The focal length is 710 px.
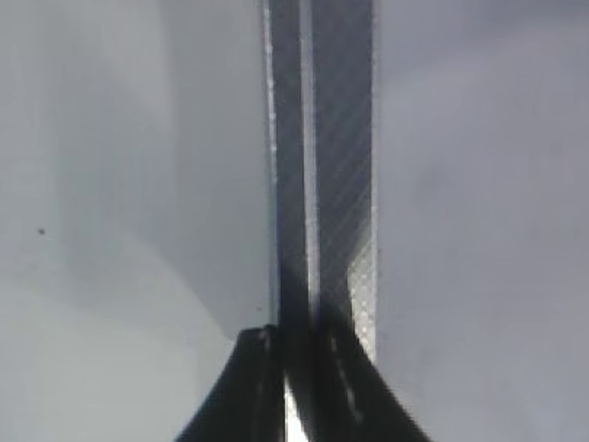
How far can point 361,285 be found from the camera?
0.112 m

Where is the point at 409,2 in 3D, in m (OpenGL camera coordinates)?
(0.016, 0.030, -0.098)

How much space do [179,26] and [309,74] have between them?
19 mm

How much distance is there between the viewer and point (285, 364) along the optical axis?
118 millimetres

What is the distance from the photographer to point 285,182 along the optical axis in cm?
10.7

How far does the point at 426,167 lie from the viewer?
10.6 cm

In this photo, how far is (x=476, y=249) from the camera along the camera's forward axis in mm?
111

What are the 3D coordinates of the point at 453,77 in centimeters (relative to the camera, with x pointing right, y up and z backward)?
(2.3, 2.0, -10.2)

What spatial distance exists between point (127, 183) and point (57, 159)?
0.011 m

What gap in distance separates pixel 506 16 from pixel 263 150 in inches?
1.53

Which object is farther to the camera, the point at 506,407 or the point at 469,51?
the point at 506,407

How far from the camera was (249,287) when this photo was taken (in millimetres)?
114

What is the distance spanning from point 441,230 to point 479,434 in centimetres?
3.8

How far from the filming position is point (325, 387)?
0.100 meters

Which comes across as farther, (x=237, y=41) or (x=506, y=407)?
(x=506, y=407)

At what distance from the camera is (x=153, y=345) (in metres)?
0.117

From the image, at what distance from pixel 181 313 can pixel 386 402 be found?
0.038 metres

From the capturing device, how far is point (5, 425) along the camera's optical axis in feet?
0.395

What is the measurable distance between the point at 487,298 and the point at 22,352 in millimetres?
75

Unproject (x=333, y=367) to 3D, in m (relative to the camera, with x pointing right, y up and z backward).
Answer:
(0.006, -0.021, -0.102)
